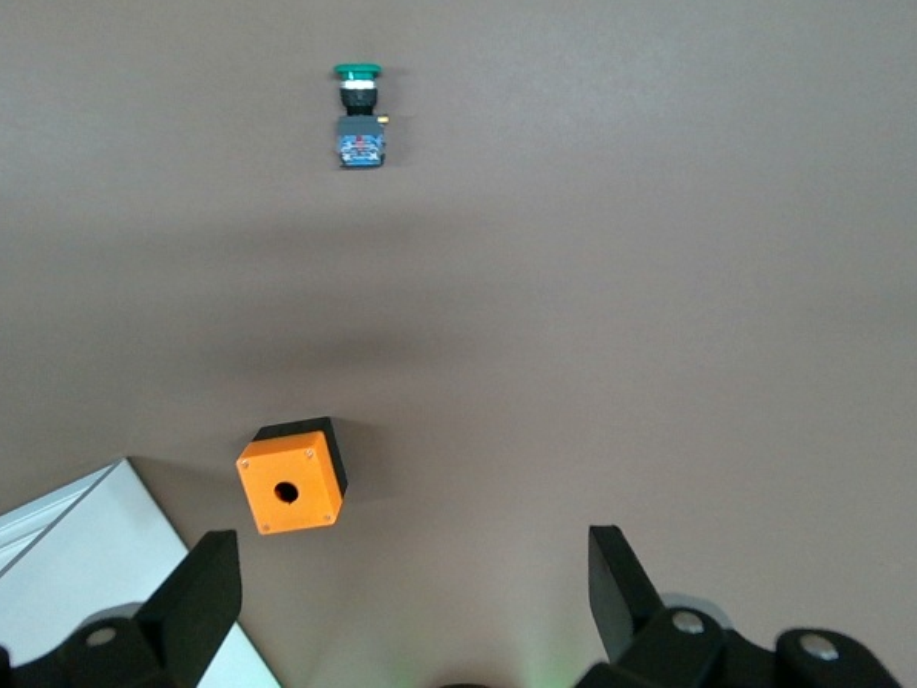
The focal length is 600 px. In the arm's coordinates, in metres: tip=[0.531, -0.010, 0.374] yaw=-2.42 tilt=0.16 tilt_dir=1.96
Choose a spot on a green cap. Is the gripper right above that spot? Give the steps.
Green cap: at (349, 72)
Spot straight below the gripper: (459, 276)
Gap right in the picture ≈ -0.083 m
Gap up in the picture ≈ 0.168 m
Picture right, in the arm's axes = (cos(yaw), sin(yaw)) = (cos(-2.42), sin(-2.42)) = (-0.751, -0.661)
Picture up, in the arm's axes = (-sin(yaw), cos(yaw)) = (0.661, -0.751)
Move = gap right × picture right + gap up × picture up = -0.083 × (-0.751, -0.661) + 0.168 × (0.661, -0.751) = (0.173, -0.071) m
Target = tip + move = (0.531, -0.010) + (0.173, -0.071) = (0.704, -0.081) m
Length of the move = √(0.173² + (-0.071)²) = 0.187 m
Lined up (within 0.02 m)? 0.187 ≥ 0.02, so no
